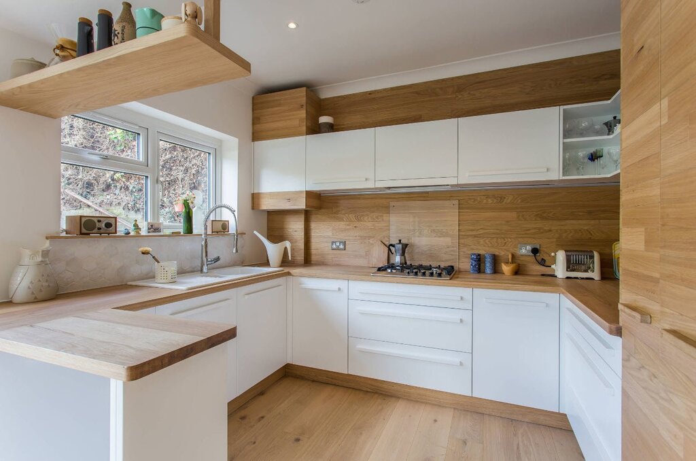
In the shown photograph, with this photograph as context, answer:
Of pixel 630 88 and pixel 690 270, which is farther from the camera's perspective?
pixel 630 88

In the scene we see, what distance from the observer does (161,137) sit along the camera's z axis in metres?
2.56

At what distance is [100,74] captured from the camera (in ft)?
4.25

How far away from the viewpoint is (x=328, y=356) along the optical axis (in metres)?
2.58

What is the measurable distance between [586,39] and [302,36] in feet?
6.43

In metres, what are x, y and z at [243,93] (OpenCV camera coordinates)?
(-0.94, -1.24, 3.05)

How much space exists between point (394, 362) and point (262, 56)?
2.45 metres

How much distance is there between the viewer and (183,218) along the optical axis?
8.46 feet

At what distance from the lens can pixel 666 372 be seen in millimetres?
882

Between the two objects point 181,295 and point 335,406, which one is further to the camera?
point 335,406

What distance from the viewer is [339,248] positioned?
10.2ft

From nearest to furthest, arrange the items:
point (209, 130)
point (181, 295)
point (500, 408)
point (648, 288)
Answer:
point (648, 288) → point (181, 295) → point (500, 408) → point (209, 130)

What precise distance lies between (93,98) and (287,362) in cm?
215

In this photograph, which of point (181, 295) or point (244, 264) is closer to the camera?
point (181, 295)

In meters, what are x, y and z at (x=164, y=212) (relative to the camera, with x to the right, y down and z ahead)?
(-1.40, -0.14, 2.58)

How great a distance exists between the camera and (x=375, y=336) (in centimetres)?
245

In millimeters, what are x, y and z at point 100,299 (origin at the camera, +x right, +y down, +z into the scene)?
(-1216, 339, 1661)

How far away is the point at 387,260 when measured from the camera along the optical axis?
2951 mm

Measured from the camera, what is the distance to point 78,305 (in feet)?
4.99

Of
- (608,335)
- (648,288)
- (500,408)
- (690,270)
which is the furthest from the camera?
(500,408)

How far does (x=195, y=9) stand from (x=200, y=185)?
6.76 ft

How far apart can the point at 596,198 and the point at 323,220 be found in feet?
7.05

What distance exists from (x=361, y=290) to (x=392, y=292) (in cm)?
23
